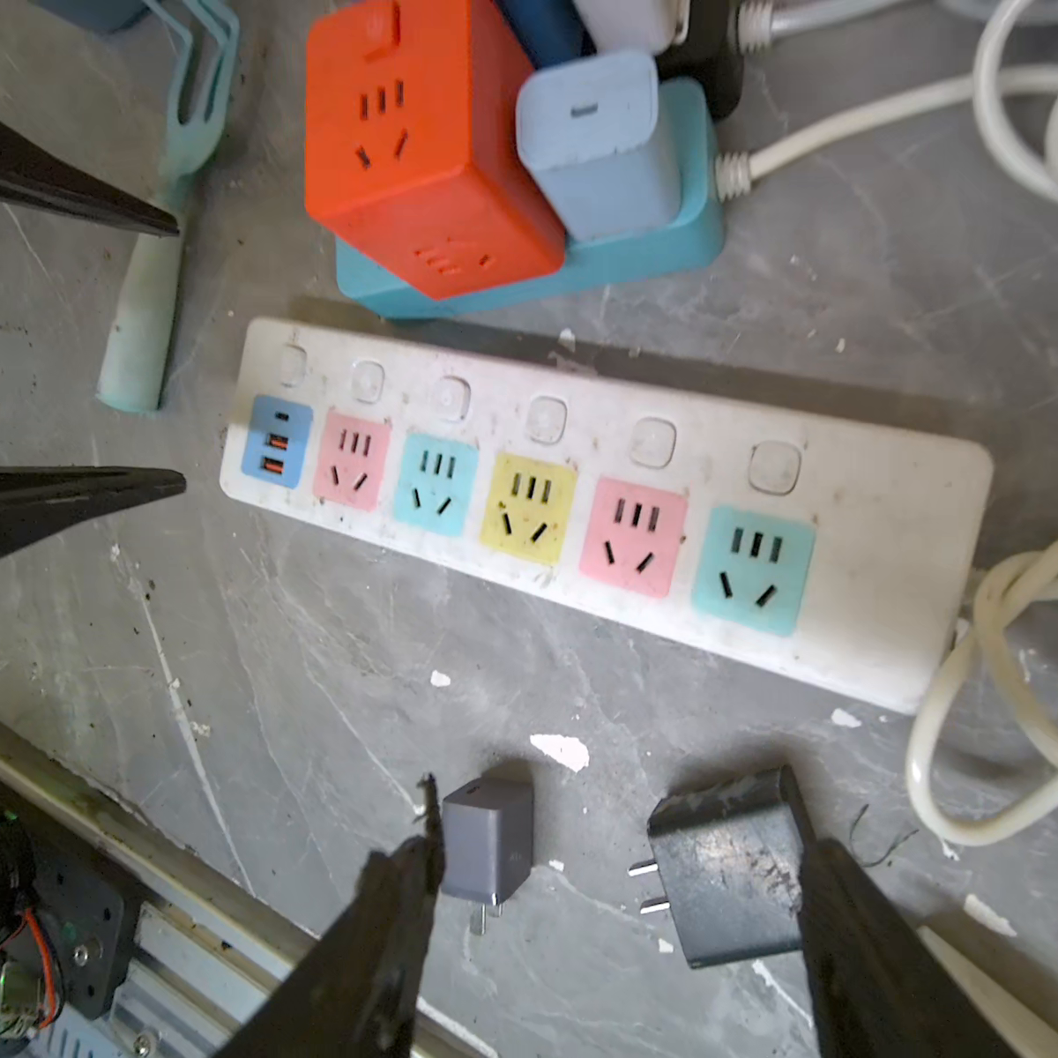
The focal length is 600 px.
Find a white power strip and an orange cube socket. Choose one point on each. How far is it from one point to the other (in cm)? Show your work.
White power strip: at (764, 534), depth ≈ 18.9 cm
Orange cube socket: at (418, 185), depth ≈ 16.5 cm
Gap across the image ≈ 13.7 cm
Depth gap = 18.9 − 16.5 = 2.4 cm
Straight-line distance = √(gap across the image² + depth gap²) = √(13.7² + 2.4²) = 13.9 cm
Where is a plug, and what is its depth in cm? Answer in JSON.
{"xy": [729, 835], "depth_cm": 19.4}
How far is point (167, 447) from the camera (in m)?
0.324
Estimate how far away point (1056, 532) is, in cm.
19.1
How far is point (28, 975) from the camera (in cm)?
33.1
